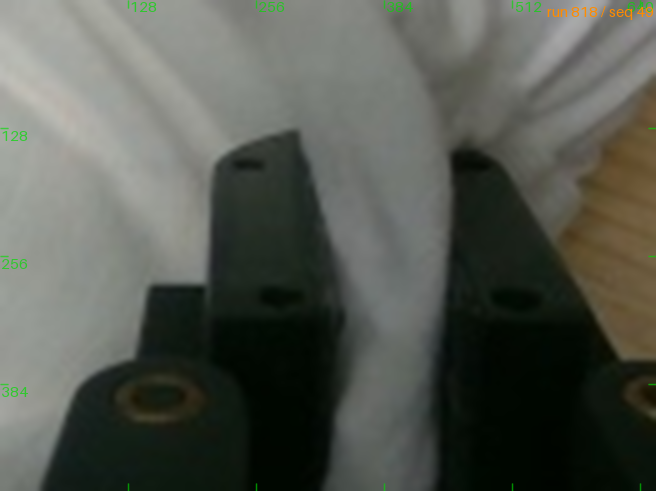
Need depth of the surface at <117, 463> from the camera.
0.062m
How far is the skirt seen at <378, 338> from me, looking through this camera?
0.080m
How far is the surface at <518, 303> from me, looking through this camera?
0.075m
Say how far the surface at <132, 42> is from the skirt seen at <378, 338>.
0.038m
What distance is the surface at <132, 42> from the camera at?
0.099m
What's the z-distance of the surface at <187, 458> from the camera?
0.063m
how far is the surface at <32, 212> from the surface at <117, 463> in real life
0.037m
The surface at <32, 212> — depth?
0.093m
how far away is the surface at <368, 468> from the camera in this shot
0.077m
